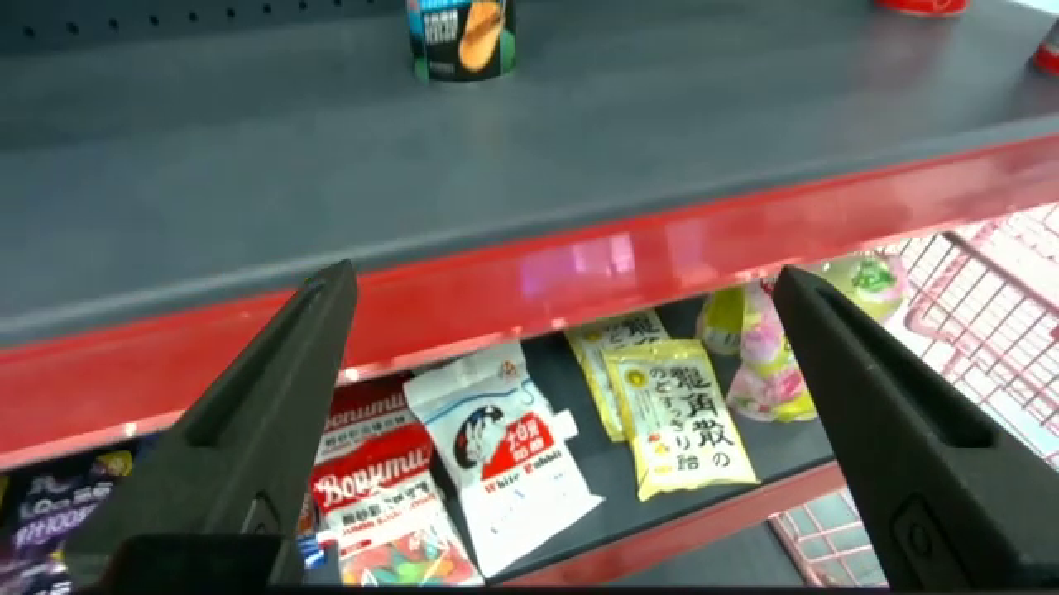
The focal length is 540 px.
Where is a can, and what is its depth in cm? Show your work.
Position in the image: (460, 30)
Endpoints: (411, 40), (513, 40)
Apparent size = 513 - 411 = 102 px
Actual size ≈ 6.0 cm
Distance = focal length * actual size / apparent size = 540 * 6.0 / 102 = 31.8 cm
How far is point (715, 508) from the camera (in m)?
0.578
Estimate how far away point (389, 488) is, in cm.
53.3
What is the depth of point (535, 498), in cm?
54.9
